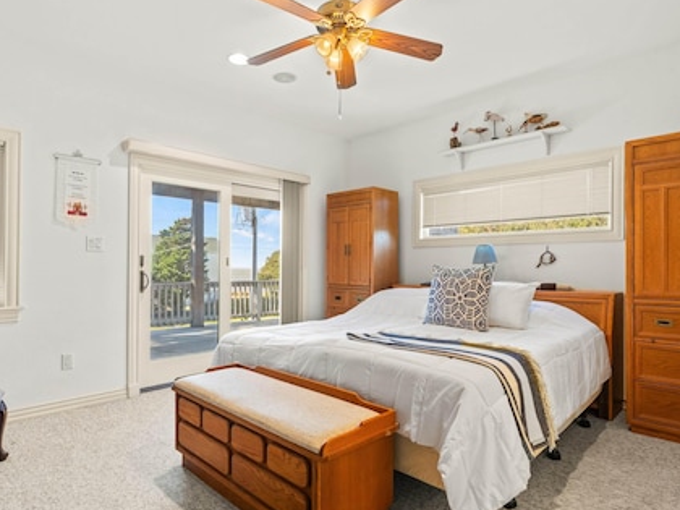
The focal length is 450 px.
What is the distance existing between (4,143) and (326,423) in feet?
9.85

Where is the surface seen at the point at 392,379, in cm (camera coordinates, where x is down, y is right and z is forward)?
(56, 23, 199)

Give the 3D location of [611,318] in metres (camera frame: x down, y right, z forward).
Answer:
(0.46, 1.93, 3.26)

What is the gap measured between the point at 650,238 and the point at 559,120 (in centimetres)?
139

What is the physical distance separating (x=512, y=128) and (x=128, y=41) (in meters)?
3.22

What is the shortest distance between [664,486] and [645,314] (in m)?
1.13

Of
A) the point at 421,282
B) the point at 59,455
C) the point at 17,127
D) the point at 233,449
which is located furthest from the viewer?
the point at 421,282

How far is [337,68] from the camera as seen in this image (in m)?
2.74

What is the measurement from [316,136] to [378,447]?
410 cm

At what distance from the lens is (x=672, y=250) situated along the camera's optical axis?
2898 millimetres

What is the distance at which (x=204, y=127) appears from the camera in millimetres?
4170

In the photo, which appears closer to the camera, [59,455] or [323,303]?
[59,455]

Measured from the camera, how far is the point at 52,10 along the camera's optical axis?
9.01 ft

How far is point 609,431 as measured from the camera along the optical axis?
3.01 m

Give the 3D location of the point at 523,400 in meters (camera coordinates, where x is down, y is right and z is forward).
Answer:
(0.65, 0.81, 2.00)

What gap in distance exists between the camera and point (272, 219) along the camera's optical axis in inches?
194

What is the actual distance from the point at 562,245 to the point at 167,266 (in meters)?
3.43

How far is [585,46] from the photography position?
3350 millimetres

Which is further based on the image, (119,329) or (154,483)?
(119,329)

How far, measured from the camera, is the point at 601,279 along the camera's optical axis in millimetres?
3637

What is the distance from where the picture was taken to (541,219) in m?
3.99

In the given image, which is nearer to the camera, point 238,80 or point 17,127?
point 17,127

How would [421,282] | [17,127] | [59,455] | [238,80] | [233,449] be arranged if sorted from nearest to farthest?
1. [233,449]
2. [59,455]
3. [17,127]
4. [238,80]
5. [421,282]
